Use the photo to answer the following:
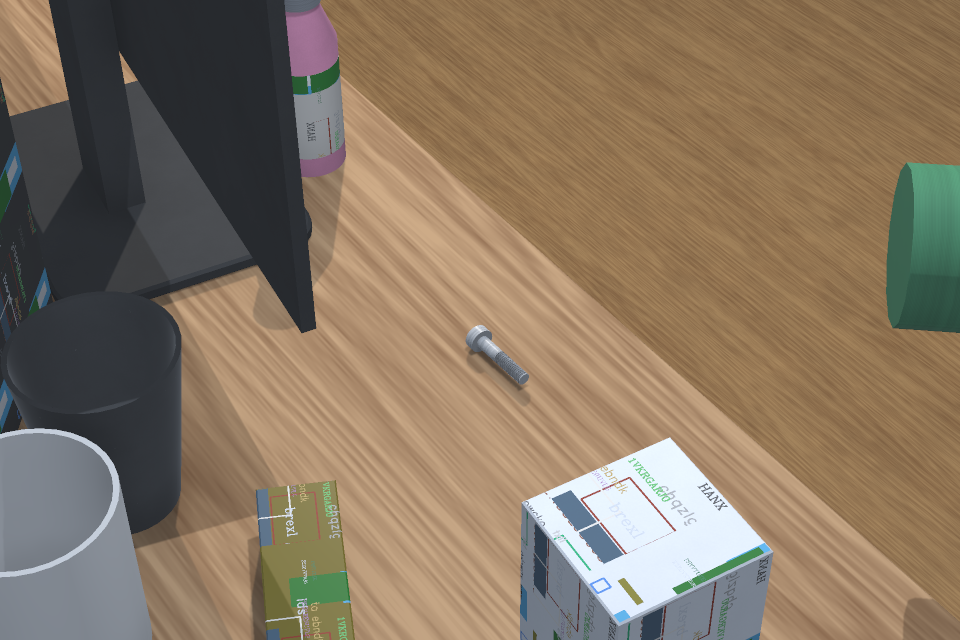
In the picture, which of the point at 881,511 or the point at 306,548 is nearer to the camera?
the point at 306,548

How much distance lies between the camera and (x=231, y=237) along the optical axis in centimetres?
109.3

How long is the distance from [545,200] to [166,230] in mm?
1429

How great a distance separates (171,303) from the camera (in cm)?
106.2

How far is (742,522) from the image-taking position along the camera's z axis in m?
0.675

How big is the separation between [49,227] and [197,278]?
0.361 feet

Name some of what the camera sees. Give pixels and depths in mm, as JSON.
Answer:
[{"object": "cup", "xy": [102, 371], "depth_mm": 934}]

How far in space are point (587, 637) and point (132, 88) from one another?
680 millimetres

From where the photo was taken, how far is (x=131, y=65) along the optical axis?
1.029m

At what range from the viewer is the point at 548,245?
241.8cm

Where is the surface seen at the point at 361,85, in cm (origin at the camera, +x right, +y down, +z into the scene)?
(-18.7, -36.9, 271.1)

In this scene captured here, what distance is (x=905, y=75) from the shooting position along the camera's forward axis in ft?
8.921

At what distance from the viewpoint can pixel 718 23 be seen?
9.298 feet

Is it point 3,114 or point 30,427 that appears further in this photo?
point 3,114

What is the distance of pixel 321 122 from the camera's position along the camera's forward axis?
44.41 inches

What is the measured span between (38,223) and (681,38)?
184.7 centimetres

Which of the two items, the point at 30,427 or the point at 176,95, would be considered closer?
the point at 30,427

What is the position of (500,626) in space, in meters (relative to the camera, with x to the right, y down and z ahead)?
(0.010, 0.156, 0.878)
